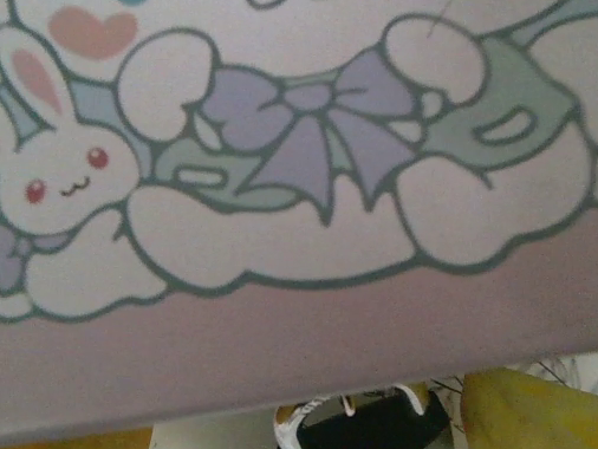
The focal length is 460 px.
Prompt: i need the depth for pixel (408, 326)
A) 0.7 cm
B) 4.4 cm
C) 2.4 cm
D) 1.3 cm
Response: B

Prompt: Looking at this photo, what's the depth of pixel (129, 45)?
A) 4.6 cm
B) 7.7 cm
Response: A

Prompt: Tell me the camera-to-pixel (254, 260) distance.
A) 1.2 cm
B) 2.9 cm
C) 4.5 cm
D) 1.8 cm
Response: C

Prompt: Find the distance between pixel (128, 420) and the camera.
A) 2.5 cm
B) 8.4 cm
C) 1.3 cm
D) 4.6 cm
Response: D

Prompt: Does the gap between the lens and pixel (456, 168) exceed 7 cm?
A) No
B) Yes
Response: A

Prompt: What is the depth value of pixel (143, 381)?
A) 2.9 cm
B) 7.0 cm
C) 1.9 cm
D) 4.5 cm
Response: D

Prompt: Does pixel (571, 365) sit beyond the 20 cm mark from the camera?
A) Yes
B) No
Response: B

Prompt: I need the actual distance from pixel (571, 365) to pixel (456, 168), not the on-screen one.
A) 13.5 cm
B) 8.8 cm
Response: B

